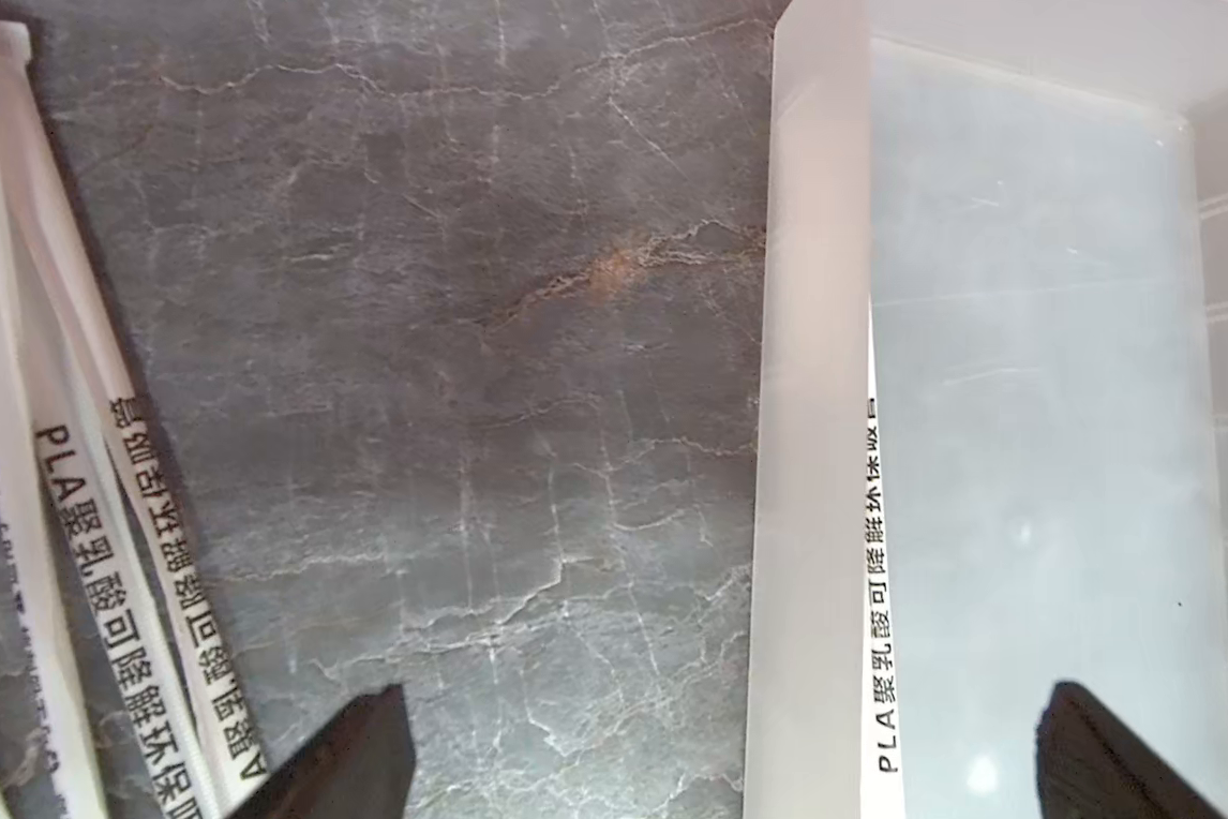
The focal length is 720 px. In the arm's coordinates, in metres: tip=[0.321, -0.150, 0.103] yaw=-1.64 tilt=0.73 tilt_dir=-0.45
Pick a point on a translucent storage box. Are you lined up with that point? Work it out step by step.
Translucent storage box: pixel (1072, 174)
Spot straight below the gripper: (600, 603)
Gap right in the picture ~ 0.157 m
Gap up in the picture ~ 0.124 m
Picture right, in the arm's axes = (cos(yaw), sin(yaw)) = (cos(-1.64), sin(-1.64)) = (-0.069, -0.998)
Picture up, in the arm's axes = (-sin(yaw), cos(yaw)) = (0.998, -0.069)
Move = gap right * picture right + gap up * picture up = 0.157 * (-0.069, -0.998) + 0.124 * (0.998, -0.069) = (0.113, -0.165) m
New position = tip + move = (0.321, -0.150) + (0.113, -0.165) = (0.434, -0.315) m
Distance to move = sqrt(0.113**2 + (-0.165)**2) = 0.200 m
Lined up (within 0.02 m)? 0.200 >= 0.02, so no
